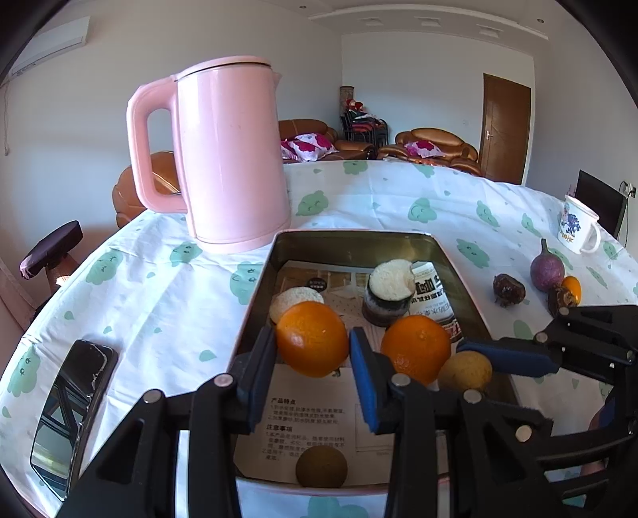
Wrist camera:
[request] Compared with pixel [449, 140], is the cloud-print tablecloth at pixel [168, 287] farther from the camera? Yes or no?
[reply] no
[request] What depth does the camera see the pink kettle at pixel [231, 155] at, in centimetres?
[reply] 23
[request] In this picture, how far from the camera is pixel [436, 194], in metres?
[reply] 0.37
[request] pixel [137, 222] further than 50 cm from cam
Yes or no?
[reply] no
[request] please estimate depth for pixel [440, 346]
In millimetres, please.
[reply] 123
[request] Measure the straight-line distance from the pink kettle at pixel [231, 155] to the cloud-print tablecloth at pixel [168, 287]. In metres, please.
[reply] 0.16
